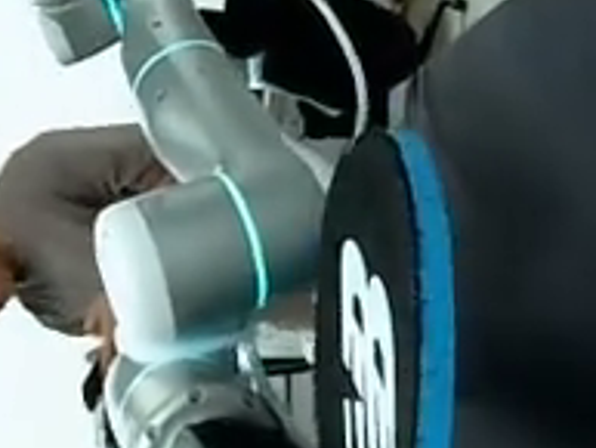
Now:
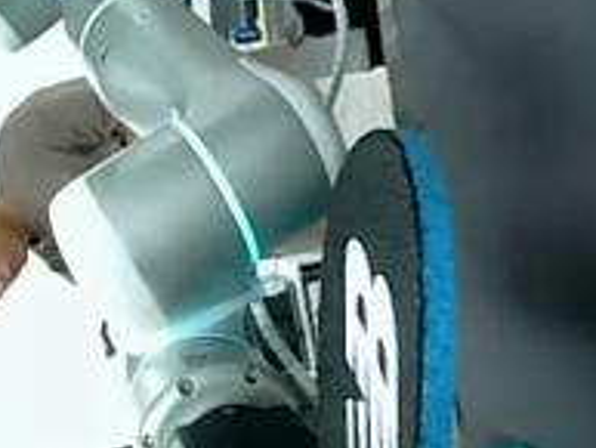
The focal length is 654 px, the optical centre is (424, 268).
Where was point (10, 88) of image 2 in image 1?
[13, 126]
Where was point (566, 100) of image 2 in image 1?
[557, 250]
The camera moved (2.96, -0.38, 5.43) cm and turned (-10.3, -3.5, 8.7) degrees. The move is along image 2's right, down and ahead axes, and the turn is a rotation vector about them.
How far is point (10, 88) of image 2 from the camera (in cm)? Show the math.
In image 1: (13, 126)
Lens distortion: too large to triangulate
Estimated depth ≈ 256.1 cm
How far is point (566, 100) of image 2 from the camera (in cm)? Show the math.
In image 1: (557, 250)
Lens distortion: too large to triangulate
Estimated depth ≈ 52.1 cm
